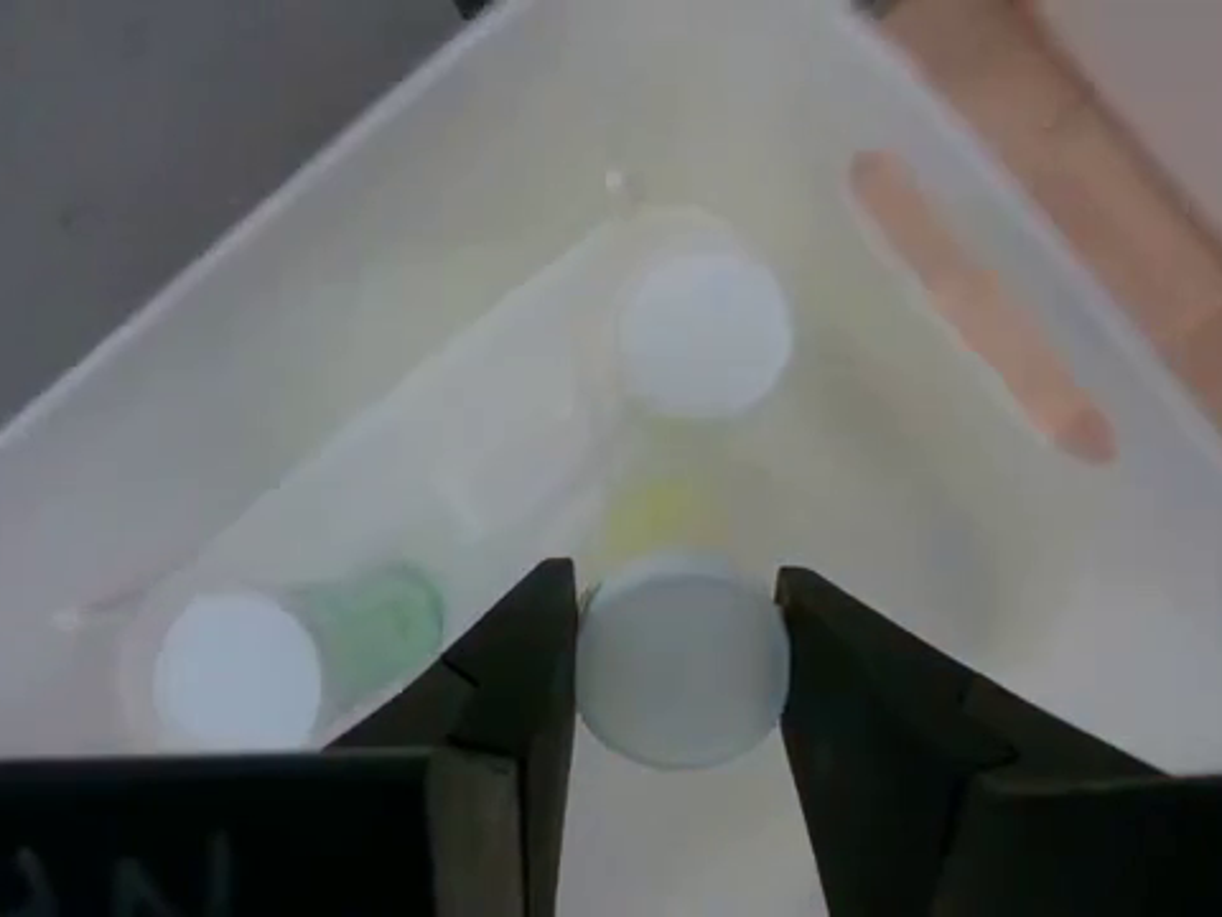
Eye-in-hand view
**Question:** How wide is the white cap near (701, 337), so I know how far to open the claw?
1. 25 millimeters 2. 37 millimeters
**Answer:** 1

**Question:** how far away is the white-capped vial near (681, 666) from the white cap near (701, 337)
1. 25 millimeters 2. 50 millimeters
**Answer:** 2

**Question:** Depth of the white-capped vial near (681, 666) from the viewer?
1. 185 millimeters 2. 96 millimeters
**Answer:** 2

